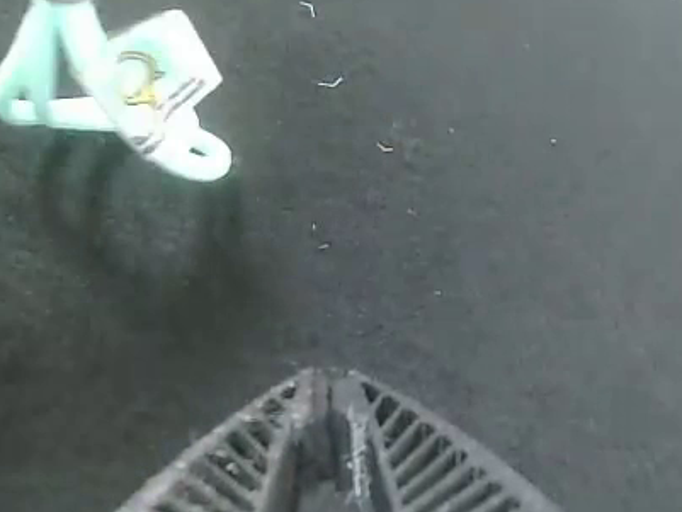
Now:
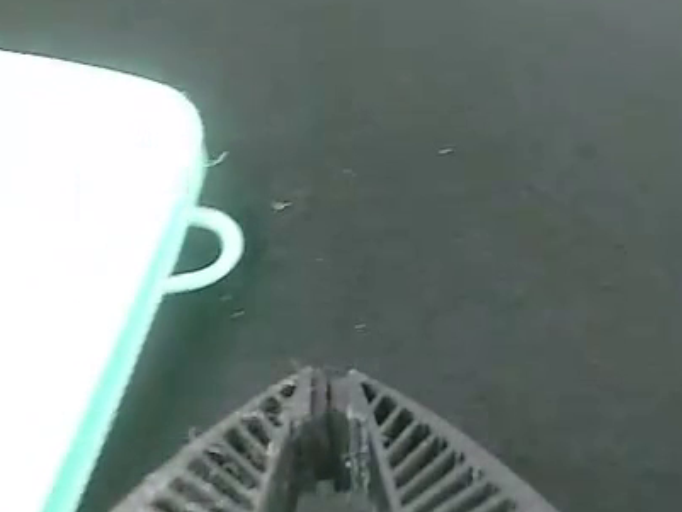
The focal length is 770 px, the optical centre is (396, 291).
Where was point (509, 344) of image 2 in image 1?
[578, 351]
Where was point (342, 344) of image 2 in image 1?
[418, 301]
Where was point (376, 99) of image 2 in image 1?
[499, 64]
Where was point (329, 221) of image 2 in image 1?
[429, 174]
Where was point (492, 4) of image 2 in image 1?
[631, 4]
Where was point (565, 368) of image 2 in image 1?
[627, 390]
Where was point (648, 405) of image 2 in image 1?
out of view
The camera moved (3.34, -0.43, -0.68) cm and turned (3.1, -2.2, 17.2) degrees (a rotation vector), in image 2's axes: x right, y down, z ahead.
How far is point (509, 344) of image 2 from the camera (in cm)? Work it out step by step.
Same point in image 1: (578, 351)
Lens distortion: small
With the camera's turn undone = (578, 351) rotated by (-3.1, 2.2, -17.2) degrees = (626, 331)
Shift in x = 626 - 509 = 117 px
Pixels from centre = 626 - 396 = 230 px
Depth = (focal length * move right - pixels from centre * move ahead) / shift = (770 * 3.34 - 230 * (-0.68)) / 117 = (2571.8 - (-156.4)) / 117 = 2728.2 / 117 = 23.3 cm
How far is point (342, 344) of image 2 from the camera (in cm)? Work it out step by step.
Same point in image 1: (418, 301)
Lens distortion: small
With the camera's turn undone = (418, 301) rotated by (-3.1, 2.2, -17.2) degrees = (455, 331)
Shift in x = 455 - 342 = 113 px
Pixels from centre = 455 - 396 = 59 px
Depth = (focal length * move right - pixels from centre * move ahead) / shift = (770 * 3.34 - 59 * (-0.68)) / 113 = (2571.8 - (-40.12)) / 113 = 2611.92 / 113 = 23.1 cm
